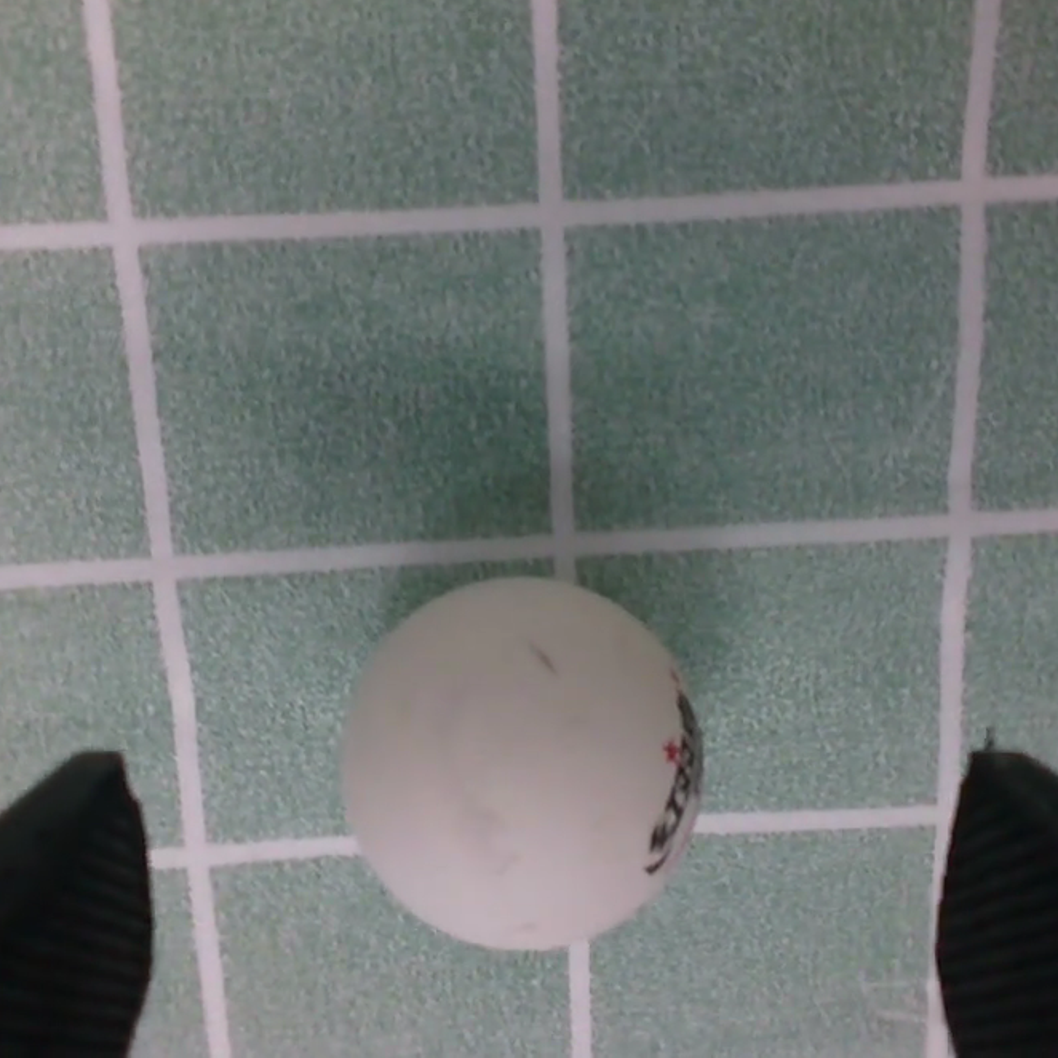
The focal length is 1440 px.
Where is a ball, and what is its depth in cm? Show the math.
Position in the image: (523, 751)
Edge pixels: (522, 579), (522, 948)
Apparent size = 948 - 579 = 369 px
True size ≈ 3.6 cm
Distance from the camera = focal length · true size / apparent size = 1440 · 3.6 / 369 = 14.0 cm
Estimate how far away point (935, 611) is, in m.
0.170
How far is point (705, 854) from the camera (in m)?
0.177
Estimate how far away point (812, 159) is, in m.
0.155
